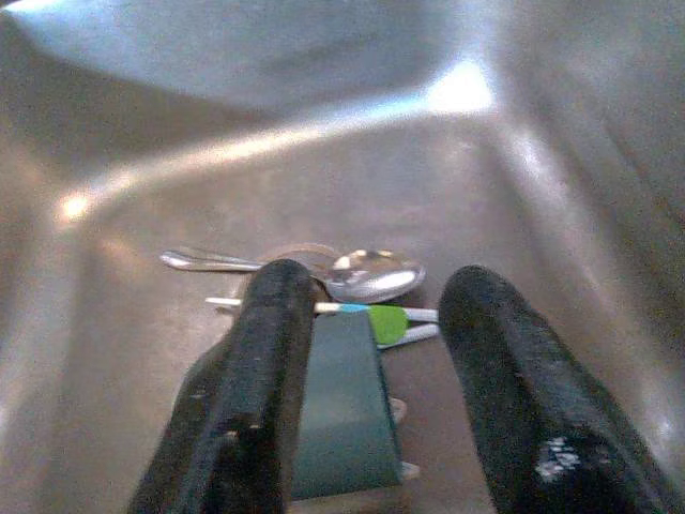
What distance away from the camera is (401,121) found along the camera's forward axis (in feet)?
1.080

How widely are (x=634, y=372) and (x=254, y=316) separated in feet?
0.752

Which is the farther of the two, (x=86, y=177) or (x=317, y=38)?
(x=86, y=177)

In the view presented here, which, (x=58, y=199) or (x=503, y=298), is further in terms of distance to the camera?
(x=58, y=199)

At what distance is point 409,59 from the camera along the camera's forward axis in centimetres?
30.2

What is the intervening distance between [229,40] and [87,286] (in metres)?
0.196

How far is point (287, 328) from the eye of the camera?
0.240 ft

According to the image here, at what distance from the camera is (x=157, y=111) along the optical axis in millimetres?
306

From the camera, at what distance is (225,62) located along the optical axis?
285mm

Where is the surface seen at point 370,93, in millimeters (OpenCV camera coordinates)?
(17, -119, 321)

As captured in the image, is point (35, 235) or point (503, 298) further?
point (35, 235)

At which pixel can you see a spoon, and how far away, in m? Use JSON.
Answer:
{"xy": [353, 273], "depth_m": 0.278}

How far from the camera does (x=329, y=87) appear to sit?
31.4cm

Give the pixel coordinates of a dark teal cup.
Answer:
(337, 402)

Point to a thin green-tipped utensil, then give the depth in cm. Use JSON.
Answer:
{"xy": [385, 319], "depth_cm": 25.0}

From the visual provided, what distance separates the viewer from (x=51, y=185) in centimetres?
29.7

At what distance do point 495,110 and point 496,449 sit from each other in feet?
0.922

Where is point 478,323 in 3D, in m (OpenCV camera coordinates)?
(0.025, 0.014, 0.083)

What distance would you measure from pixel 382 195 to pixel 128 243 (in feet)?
0.643

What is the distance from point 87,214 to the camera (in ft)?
1.044
